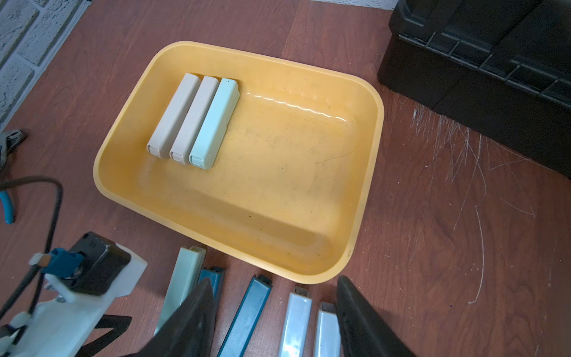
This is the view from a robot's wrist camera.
Moving straight along its axis, the tool tip reaches the level of the yellow storage box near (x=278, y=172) after 21.8 cm.
